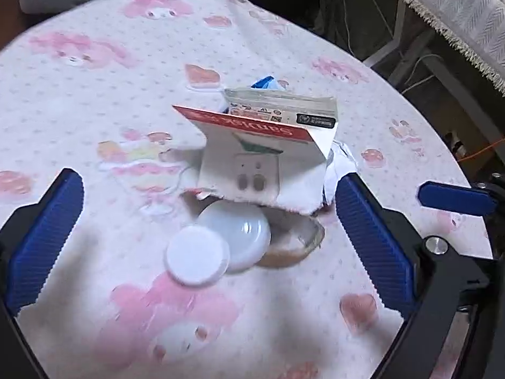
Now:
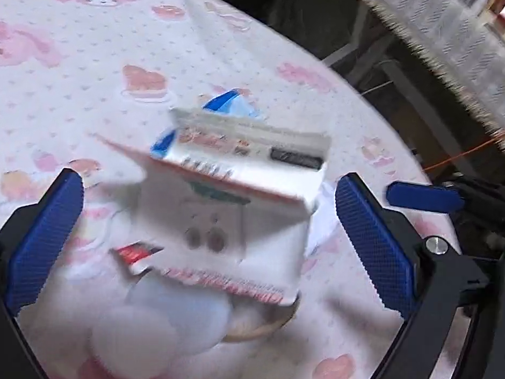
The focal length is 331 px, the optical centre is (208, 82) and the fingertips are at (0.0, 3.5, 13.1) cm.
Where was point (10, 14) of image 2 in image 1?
[89, 29]
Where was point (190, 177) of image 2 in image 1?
[238, 135]
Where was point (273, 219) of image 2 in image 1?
[300, 163]
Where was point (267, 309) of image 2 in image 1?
[299, 237]
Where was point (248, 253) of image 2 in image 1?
[282, 190]
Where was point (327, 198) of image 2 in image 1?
[345, 155]
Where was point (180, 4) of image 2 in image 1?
[227, 14]
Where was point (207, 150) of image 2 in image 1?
[251, 117]
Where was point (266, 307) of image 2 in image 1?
[297, 235]
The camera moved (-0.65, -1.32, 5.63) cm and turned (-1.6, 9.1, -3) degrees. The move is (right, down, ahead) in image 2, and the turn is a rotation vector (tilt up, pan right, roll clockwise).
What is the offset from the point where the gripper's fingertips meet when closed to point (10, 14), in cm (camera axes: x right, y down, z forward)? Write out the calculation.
Same point in image 1: (89, 29)
Lens distortion: too large to triangulate
Estimated depth ≈ 19.1 cm
Right of the camera ≈ -13.3 cm
Down from the camera ≈ -4.6 cm
Offset = (right, down, depth) − fingertips = (-13.3, -4.6, 19.1) − (0.0, 3.5, 13.1) = (-13.3, -8.1, 6.0) cm
Between the fingers? no
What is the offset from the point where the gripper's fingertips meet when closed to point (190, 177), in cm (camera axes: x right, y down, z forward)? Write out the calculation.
Same point in image 1: (238, 135)
Lens distortion: small
Corrected for the turn = (238, 135) rotated by (1.6, -9.1, 3) degrees = (183, 126)
Parallax in y = 126 − 177 = -51 px
Pixels from centre = 126 − 82 = 44 px
Depth = (focal length × move down − pixels from centre × move ahead) ÷ parallax = (331 × (-1.32) − 44 × 5.63) ÷ (-51) = (-436.92 − 247.72) ÷ (-51) = -684.64 ÷ (-51) = 13.4 cm
Right of the camera ≈ -0.7 cm
Down from the camera ≈ 4.0 cm
Offset = (right, down, depth) − fingertips = (-0.7, 4.0, 13.4) − (0.0, 3.5, 13.1) = (-0.7, 0.5, 0.3) cm
Between the fingers? yes
